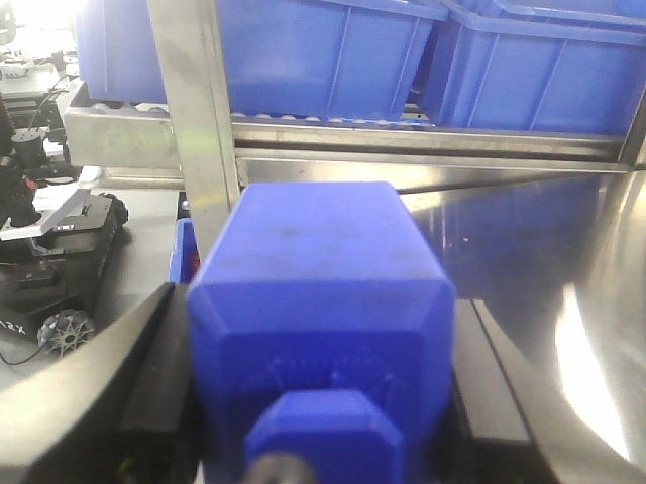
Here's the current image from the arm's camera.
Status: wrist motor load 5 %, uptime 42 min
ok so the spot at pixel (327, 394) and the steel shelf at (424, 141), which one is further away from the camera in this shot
The steel shelf at (424, 141).
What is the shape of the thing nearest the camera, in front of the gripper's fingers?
It is a chunky, faceted block with angled, cut-off corners.
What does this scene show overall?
A gripper is close to something blue above a shiny metal work surface. Behind it, blue plastic bins rest on a metal rack, and dark equipment with cables stands on the left.
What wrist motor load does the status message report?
The wrist motor load is 5 %.
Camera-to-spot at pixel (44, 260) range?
1443 mm.
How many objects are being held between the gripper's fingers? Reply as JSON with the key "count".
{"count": 1}
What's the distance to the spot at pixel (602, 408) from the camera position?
388 mm.
